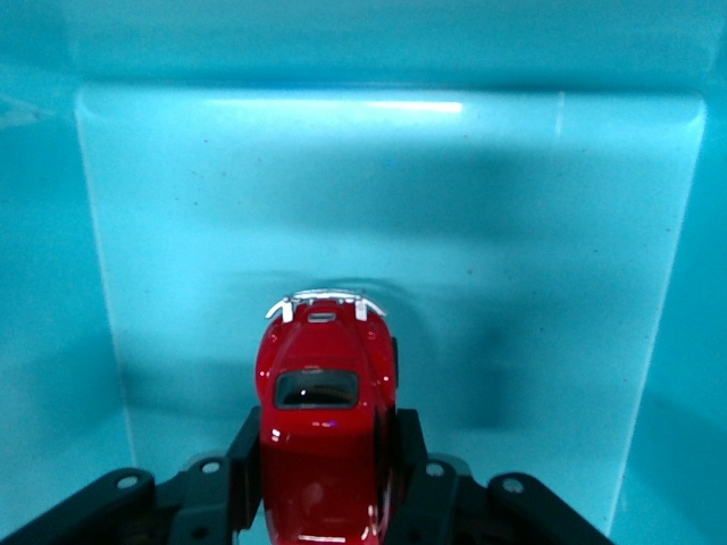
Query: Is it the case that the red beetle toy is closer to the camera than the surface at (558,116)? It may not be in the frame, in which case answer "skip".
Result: yep
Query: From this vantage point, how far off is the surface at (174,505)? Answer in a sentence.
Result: The surface at (174,505) sits 105mm from the camera.
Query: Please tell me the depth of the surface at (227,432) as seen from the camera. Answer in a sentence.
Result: The z-distance from the camera to the surface at (227,432) is 193mm.
